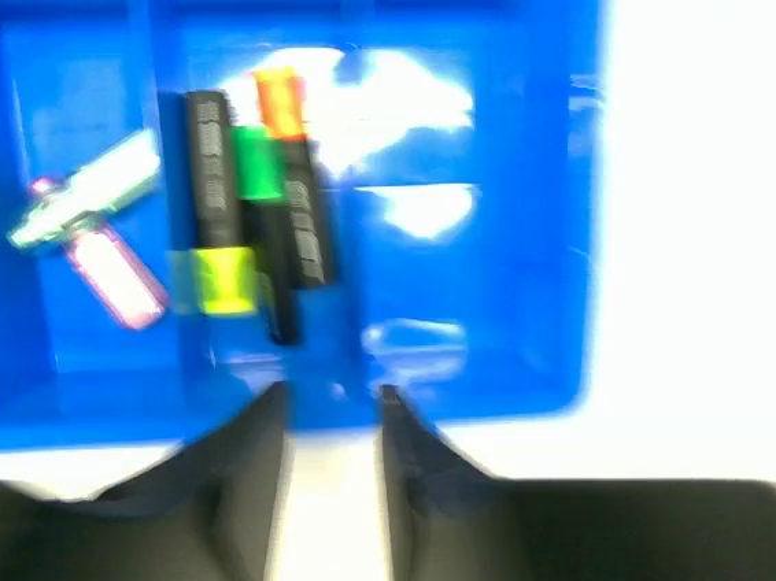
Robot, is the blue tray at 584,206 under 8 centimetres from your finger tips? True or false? False
